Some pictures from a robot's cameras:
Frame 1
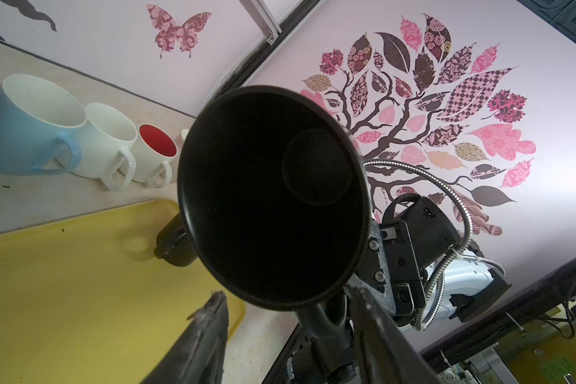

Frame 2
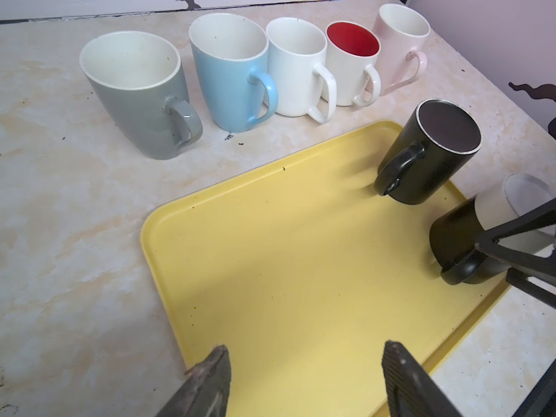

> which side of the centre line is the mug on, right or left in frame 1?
Left
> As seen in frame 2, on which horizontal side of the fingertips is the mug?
Right
